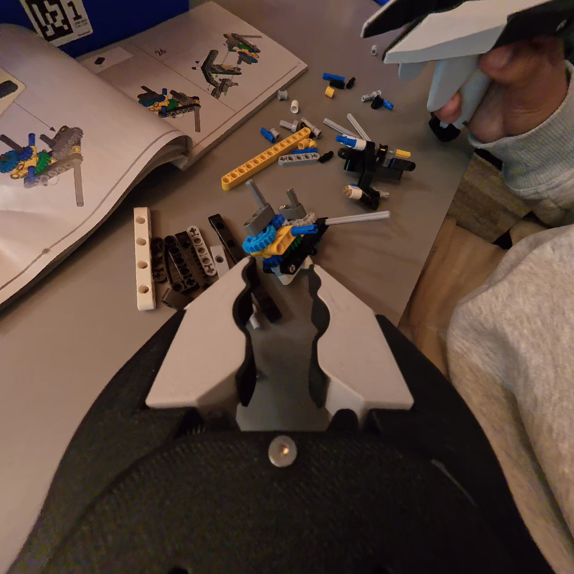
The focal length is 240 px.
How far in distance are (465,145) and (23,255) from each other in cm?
41.2

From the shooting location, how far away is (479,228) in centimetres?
126.9

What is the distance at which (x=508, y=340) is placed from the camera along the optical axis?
145 millimetres

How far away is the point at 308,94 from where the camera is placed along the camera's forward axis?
9.79 inches

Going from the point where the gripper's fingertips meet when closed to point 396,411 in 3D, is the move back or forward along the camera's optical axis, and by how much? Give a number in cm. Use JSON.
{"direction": "back", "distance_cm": 9.1}

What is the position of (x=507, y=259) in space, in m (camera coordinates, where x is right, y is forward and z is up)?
(0.176, 0.193, 0.022)

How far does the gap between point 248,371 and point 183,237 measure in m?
0.118

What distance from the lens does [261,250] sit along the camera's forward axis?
13.9cm

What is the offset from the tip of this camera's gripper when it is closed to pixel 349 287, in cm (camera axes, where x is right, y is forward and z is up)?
(4.8, 3.0, -1.5)

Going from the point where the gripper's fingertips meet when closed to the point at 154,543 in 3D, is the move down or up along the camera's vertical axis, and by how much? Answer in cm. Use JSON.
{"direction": "down", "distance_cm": 5.6}

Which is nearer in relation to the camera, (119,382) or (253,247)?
(119,382)

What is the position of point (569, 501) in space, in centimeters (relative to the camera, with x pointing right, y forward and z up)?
(12.9, 11.0, -9.8)

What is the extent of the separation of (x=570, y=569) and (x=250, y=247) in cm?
21.2

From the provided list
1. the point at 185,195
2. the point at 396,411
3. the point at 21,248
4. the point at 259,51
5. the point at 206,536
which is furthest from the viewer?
the point at 259,51

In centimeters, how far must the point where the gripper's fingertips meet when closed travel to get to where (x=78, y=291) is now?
12.4

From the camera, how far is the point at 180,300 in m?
0.139

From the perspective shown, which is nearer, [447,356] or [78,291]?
[78,291]

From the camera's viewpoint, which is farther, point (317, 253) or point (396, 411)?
point (317, 253)

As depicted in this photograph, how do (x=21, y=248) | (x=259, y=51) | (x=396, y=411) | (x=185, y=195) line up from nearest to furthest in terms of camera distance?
(x=396, y=411), (x=21, y=248), (x=185, y=195), (x=259, y=51)

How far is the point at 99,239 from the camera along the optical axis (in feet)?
0.502

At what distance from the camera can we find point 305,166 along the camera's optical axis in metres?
0.214

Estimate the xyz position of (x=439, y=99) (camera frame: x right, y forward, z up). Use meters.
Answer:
(0.115, 0.182, 0.142)

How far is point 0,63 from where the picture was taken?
0.145m

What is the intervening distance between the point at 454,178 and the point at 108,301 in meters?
0.328

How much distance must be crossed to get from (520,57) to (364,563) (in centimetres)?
27.1

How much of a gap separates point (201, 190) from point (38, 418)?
162mm

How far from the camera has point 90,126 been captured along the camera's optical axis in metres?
0.149
